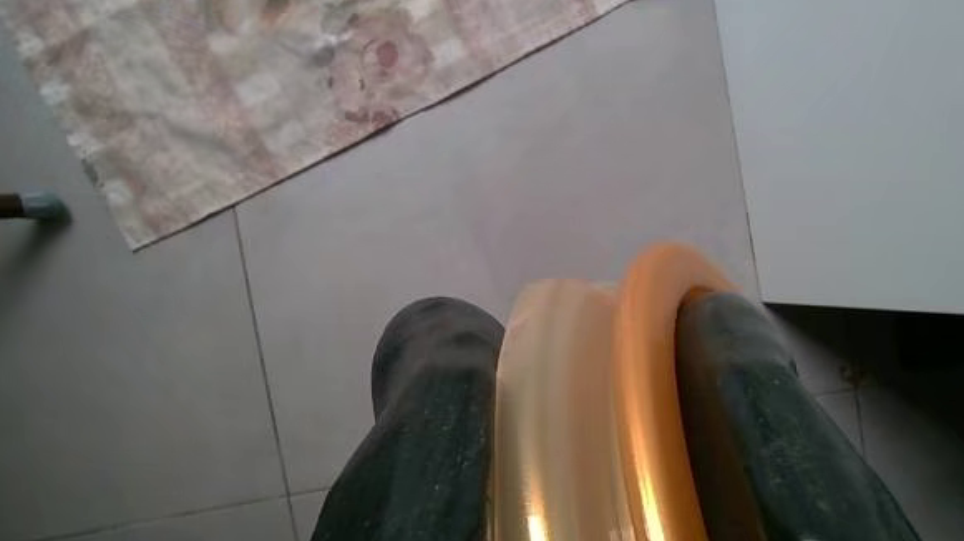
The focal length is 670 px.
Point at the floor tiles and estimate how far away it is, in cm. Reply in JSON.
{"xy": [480, 188], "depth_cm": 65.1}
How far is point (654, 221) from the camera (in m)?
0.67
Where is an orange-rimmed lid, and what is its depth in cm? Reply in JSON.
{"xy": [647, 455], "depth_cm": 7.0}
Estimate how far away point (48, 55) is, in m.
0.61
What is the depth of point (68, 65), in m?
0.61
